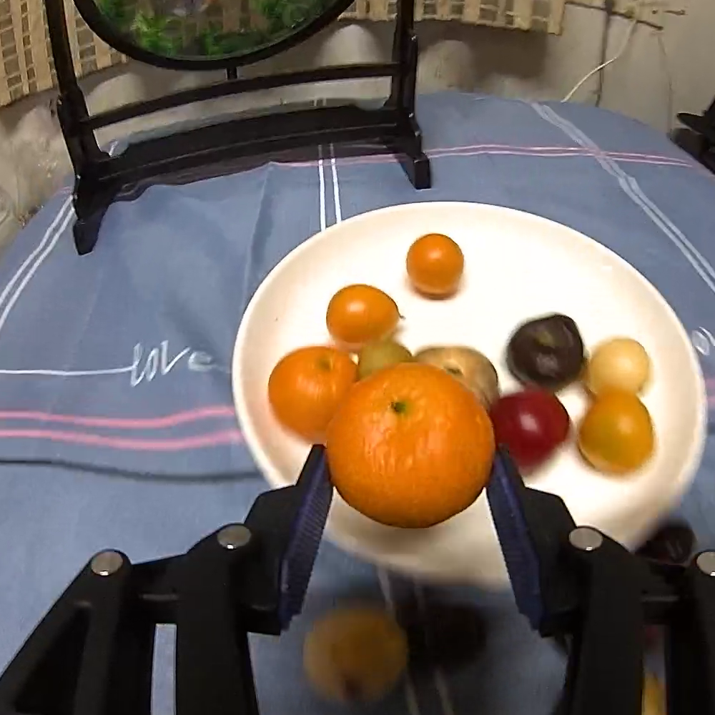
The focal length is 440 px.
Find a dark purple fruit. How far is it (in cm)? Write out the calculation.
Position in the image: (546, 348)
Endpoints: (530, 320), (561, 388)
Apparent span = √((561 - 530)² + (388 - 320)²) = 75 px
Physical span ≈ 4.1 cm
Depth = focal length · physical span / apparent span = 440 · 4.1 / 75 = 24.1 cm
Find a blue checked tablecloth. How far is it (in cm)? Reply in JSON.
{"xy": [85, 318], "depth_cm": 26.4}
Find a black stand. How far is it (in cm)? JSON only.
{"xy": [235, 125], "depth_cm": 37.6}
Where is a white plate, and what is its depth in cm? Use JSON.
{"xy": [550, 239], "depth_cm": 29.6}
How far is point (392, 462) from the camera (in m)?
0.098
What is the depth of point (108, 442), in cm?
20.0
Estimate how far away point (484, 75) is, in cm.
95.6
